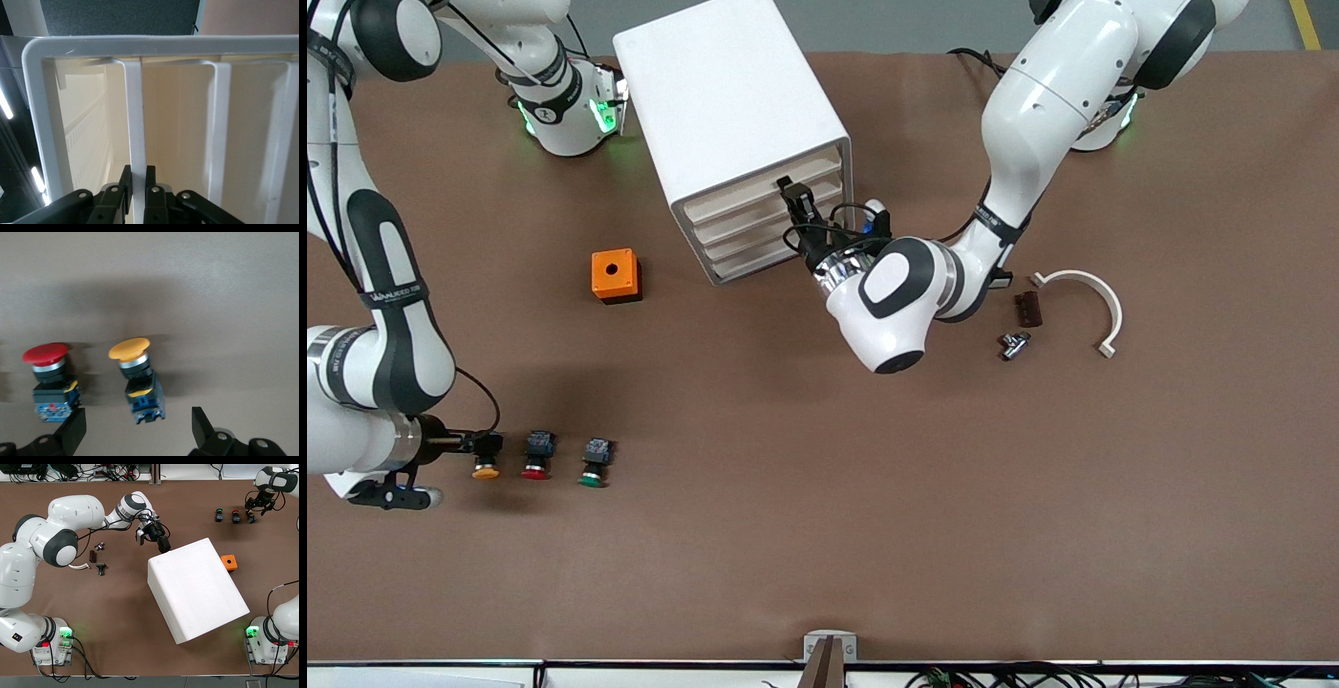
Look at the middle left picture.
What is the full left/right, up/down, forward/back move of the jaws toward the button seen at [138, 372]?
left by 0 millimetres, up by 33 millimetres and forward by 9 millimetres
